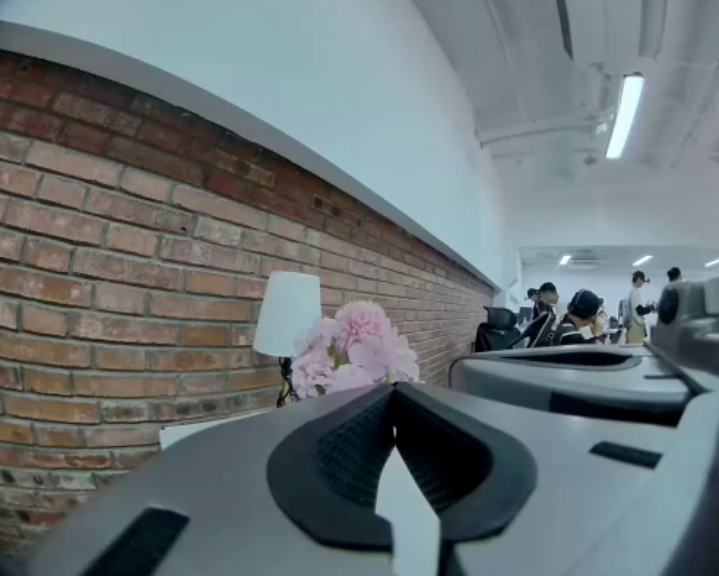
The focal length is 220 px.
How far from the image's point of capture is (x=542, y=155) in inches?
81.12

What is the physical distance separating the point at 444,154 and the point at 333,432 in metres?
1.394

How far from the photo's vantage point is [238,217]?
506 mm

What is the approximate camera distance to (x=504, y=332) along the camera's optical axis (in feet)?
4.427

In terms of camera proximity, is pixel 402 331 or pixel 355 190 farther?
pixel 402 331

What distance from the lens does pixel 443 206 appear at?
1.071m

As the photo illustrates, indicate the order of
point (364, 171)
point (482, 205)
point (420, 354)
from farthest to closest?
point (482, 205), point (420, 354), point (364, 171)

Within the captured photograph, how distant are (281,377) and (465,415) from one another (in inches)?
24.90

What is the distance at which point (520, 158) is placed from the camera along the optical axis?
7.394ft

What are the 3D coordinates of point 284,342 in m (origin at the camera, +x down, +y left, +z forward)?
(0.110, 0.153, 0.436)

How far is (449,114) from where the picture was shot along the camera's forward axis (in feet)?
3.809

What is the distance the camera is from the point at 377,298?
913 millimetres

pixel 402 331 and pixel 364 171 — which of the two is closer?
pixel 364 171

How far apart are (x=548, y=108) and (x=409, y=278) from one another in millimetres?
2564

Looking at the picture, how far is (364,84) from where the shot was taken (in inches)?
22.71

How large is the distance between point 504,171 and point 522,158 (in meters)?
0.383

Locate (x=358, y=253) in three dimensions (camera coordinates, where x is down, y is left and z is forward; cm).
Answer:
(-12.8, 0.4, 81.8)

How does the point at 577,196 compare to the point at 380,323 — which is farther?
the point at 577,196

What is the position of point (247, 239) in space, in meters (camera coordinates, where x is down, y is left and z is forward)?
(-0.120, 0.282, 0.528)

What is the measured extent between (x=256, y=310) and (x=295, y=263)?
0.170 m

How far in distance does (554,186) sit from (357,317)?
4134 mm

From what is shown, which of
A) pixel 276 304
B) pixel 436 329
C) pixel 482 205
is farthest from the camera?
pixel 482 205

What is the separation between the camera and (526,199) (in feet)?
9.090
